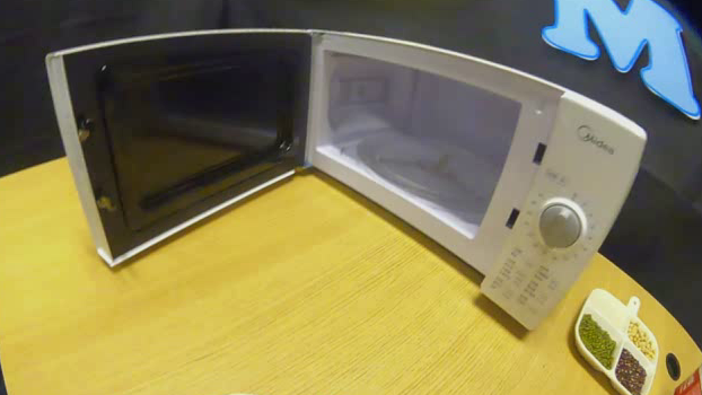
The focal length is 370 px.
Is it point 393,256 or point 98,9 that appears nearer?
point 393,256

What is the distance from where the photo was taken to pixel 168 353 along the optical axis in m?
0.234

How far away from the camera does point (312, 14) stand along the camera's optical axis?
838mm

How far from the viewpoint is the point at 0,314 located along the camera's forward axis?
20.9 cm

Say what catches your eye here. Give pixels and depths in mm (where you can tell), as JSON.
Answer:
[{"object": "divided snack dish", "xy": [612, 357]}, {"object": "wooden table", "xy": [290, 299], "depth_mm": 318}, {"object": "microwave oven", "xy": [459, 152], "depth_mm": 564}]

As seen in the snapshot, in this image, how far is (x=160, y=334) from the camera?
0.249 m

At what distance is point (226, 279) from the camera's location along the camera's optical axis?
325 mm

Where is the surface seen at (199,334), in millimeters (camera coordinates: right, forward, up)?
(-122, 259, -129)

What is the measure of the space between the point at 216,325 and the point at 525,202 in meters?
0.301

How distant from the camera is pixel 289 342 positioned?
27.3 cm

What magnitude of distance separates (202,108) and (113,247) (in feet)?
0.624

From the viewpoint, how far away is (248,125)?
429 mm

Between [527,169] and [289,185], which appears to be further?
[289,185]

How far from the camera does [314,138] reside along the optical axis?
53.9cm

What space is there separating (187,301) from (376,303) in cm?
18.0

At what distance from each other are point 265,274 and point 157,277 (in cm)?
11.1

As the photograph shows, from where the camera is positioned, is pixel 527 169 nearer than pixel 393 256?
Yes

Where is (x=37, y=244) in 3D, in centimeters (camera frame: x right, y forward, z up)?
(-37.2, 31.2, -4.9)
